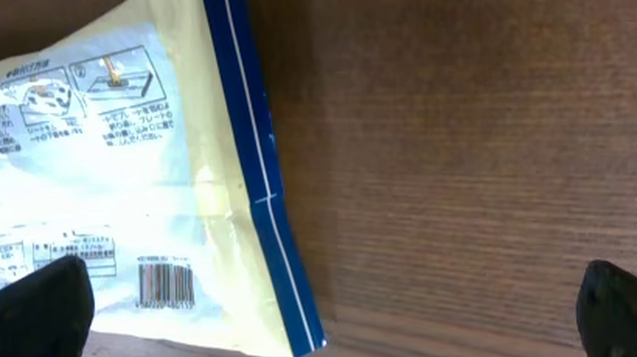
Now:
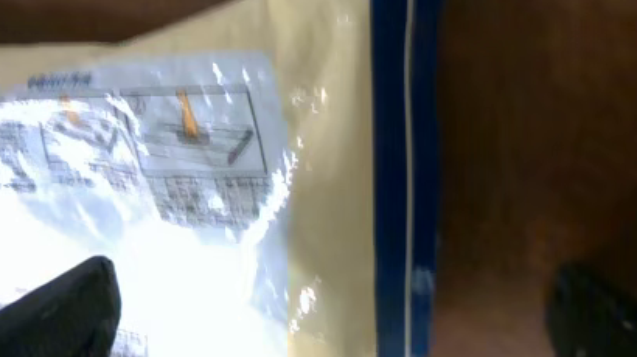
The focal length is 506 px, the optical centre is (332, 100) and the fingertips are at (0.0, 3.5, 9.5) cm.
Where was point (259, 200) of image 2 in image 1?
[165, 115]
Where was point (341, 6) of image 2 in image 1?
out of view
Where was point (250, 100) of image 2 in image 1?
[147, 52]
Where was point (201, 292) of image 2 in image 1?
[140, 187]
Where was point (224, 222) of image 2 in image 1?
[146, 136]
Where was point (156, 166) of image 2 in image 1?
[98, 110]
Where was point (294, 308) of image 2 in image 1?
[195, 177]
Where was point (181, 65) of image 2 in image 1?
[102, 40]
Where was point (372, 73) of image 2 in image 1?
[208, 22]
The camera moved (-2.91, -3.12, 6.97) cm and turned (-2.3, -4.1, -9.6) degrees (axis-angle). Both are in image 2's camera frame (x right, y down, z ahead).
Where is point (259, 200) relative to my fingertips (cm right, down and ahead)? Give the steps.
In image 1: (165, 115)
Lens distortion: small
Corrected for the turn = (165, 115) rotated by (2.3, 4.1, 9.6) degrees = (206, 70)
Disparity in y = 70 - 200 = -130 px
Pixels from centre = 70 - 100 = -30 px
Depth = (focal length × move down - pixels from centre × move ahead) / disparity = (506 × (-3.12) - (-30) × 6.97) / (-130) = (-1578.72 - (-209.1)) / (-130) = -1369.62 / (-130) = 10.5 cm
Right of the camera = (x - centre x) × depth / focal length = (259 - 332) × 10.5 / 506 = -1.5 cm
Down from the camera = (y - centre y) × depth / focal length = (200 - 100) × 10.5 / 506 = 2.1 cm
Offset = (right, down, depth) - fingertips = (-1.5, 2.1, 10.5) - (0.0, 3.5, 9.5) = (-1.5, -1.4, 1.0) cm
Between the fingers? no
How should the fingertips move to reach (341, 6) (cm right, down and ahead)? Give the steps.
In image 1: out of view, so can't triangulate
Depth by eye ≈ 8.6 cm
Right of the camera = (x - centre x) × depth / focal length = (341 - 332) × 8.6 / 506 = 0.2 cm
Down from the camera = (y - centre y) × depth / focal length = (6 - 100) × 8.6 / 506 = -1.6 cm
Offset = (right, down, depth) - fingertips = (0.2, -1.6, 8.6) - (0.0, 3.5, 9.5) = (0.2, -5.1, -0.9) cm
Between the fingers? no
